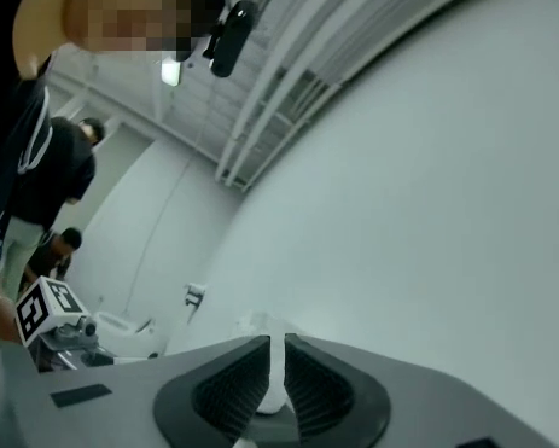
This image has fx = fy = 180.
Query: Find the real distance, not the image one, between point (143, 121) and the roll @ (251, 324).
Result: 131.7 inches
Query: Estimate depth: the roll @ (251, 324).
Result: 7.1 inches
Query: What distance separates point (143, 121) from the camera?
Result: 87.3 inches
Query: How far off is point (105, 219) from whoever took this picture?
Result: 69.3 inches
